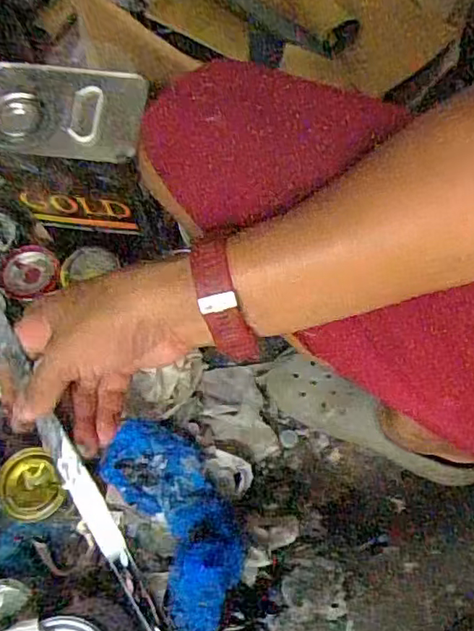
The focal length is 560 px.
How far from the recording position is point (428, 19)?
778mm

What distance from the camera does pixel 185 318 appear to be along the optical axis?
1.081ft

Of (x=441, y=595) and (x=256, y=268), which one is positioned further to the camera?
(x=441, y=595)

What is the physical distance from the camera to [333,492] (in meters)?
0.70

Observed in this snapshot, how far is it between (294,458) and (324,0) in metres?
0.60

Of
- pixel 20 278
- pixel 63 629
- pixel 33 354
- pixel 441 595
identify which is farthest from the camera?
pixel 20 278

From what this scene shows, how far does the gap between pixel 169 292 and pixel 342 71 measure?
1.929 ft

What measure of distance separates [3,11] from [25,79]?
0.759 feet

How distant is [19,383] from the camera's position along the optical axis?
37.5 cm

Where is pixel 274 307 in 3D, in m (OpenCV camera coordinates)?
(0.022, -0.004, 0.326)

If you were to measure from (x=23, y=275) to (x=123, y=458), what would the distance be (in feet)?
0.90

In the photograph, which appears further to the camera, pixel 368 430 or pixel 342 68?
pixel 342 68

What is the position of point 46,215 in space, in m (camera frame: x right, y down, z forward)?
(-0.226, -0.118, 0.695)

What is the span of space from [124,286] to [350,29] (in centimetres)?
57.8

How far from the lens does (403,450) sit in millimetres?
640

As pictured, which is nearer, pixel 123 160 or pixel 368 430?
pixel 123 160

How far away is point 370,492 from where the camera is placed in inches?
27.31

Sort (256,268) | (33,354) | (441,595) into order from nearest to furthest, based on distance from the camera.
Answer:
(256,268)
(33,354)
(441,595)

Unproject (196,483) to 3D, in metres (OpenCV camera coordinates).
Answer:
(-0.048, 0.199, 0.660)

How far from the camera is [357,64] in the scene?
771mm

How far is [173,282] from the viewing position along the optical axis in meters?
0.32

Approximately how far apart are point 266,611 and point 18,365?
46.0 centimetres

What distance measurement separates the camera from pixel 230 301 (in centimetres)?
31.6
